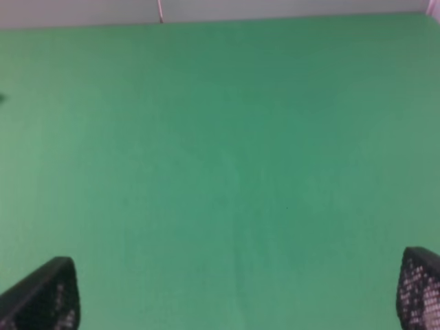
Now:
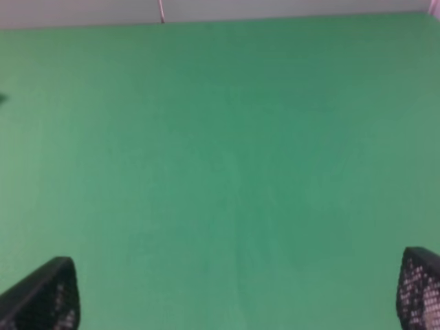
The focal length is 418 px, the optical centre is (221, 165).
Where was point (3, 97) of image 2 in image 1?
[2, 97]
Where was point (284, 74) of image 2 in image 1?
[283, 74]
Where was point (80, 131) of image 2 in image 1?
[79, 131]
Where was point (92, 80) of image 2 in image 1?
[91, 79]
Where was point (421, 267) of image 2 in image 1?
on the gripper
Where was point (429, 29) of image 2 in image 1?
[428, 29]
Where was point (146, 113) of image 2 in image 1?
[145, 112]
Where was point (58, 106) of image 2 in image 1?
[56, 105]
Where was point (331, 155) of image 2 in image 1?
[330, 155]
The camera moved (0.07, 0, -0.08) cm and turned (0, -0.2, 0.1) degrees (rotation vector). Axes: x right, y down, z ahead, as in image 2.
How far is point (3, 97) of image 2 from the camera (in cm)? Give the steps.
Match in image 1: (2, 97)
Lens distortion: small
Without the rotation = (2, 97) rotated by (0, 0.2, -0.1) degrees = (4, 98)
Disparity in x = 4 − 3 = 1 px, too small to triangulate
Estimated depth ≈ 55.1 cm
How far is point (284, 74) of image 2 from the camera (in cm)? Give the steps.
Match in image 1: (283, 74)
Lens distortion: small
Without the rotation = (283, 74) rotated by (0, 0.2, -0.1) degrees = (284, 74)
Disparity in x = 284 − 284 = 0 px, too small to triangulate
Estimated depth ≈ 56.8 cm
